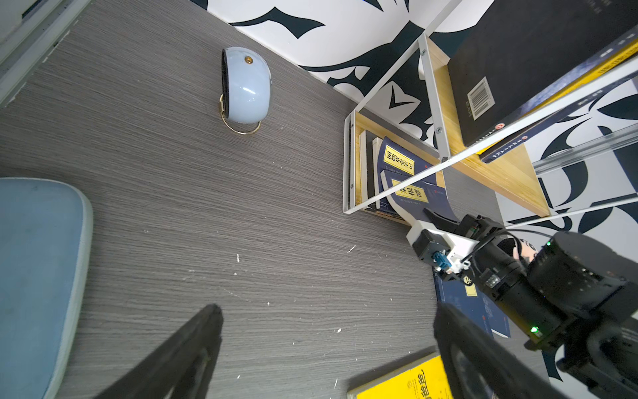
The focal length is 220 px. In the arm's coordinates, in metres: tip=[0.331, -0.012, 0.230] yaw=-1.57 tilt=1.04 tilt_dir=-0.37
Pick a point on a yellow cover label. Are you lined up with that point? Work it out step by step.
Yellow cover label: pixel (395, 158)
Where the gripper would land if it went straight down: (228, 315)
Offset right in the picture ≈ 0.234 m
Offset up in the picture ≈ 0.237 m
Picture right, in the arm's axes = (cos(yaw), sin(yaw)) = (cos(-1.57), sin(-1.57)) = (0.001, -1.000)
Picture up, in the arm's axes = (-sin(yaw), cos(yaw)) = (1.000, 0.001)
Move = offset right × picture right + offset up × picture up = 0.234 × (0.001, -1.000) + 0.237 × (1.000, 0.001) = (0.237, -0.234) m
New position = tip + move = (0.331, -0.012) + (0.237, -0.234) = (0.568, -0.246) m
Length of the move = √(0.237² + (-0.234)²) = 0.333 m
Lined up (within 0.02 m)? 0.333 ≥ 0.02, so no
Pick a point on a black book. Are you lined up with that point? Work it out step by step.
Black book: pixel (535, 43)
Where the gripper would land if it went straight down: (228, 315)
Offset right in the picture ≈ 0.184 m
Offset up in the picture ≈ 0.213 m
Picture right, in the arm's axes = (cos(yaw), sin(yaw)) = (cos(-1.57), sin(-1.57)) = (0.001, -1.000)
Picture up, in the arm's axes = (-sin(yaw), cos(yaw)) = (1.000, 0.001)
Move = offset right × picture right + offset up × picture up = 0.184 × (0.001, -1.000) + 0.213 × (1.000, 0.001) = (0.213, -0.184) m
New position = tip + move = (0.331, -0.012) + (0.213, -0.184) = (0.544, -0.196) m
Length of the move = √(0.213² + (-0.184)²) = 0.281 m
Lined up (within 0.02 m)? 0.281 ≥ 0.02, so no
